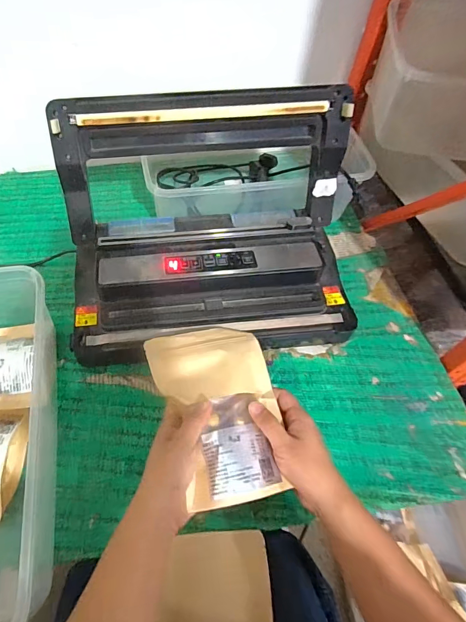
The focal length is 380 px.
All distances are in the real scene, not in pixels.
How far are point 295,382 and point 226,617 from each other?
10.22 inches

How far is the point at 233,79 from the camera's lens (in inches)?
26.15

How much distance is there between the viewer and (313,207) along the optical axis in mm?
580

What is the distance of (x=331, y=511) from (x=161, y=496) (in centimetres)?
16.0

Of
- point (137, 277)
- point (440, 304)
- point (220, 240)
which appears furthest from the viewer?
point (440, 304)

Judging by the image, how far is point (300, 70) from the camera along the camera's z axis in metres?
0.674

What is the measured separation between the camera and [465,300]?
0.614 meters

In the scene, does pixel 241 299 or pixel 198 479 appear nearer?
pixel 198 479

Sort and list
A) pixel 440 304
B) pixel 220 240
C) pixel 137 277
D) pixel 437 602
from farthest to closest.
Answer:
pixel 440 304 > pixel 220 240 > pixel 137 277 > pixel 437 602

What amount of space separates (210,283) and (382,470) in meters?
0.305

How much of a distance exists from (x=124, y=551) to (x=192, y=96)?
1.728 feet

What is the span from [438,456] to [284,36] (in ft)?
2.156

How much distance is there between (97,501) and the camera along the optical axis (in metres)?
0.446

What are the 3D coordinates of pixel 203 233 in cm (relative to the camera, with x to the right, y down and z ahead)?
(-4.7, -11.7, 55.7)

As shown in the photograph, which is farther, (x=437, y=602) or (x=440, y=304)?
(x=440, y=304)

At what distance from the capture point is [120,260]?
505 millimetres

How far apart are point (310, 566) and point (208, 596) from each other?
14.1 centimetres

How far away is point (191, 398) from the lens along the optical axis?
436 millimetres

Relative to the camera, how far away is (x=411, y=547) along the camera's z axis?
0.861 metres

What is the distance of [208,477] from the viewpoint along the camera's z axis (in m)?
0.407

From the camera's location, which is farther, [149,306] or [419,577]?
[149,306]

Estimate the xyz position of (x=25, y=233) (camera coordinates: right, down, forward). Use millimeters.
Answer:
(-373, -139, 631)

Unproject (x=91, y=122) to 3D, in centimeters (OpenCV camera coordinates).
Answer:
(-17.1, -22.7, 41.9)
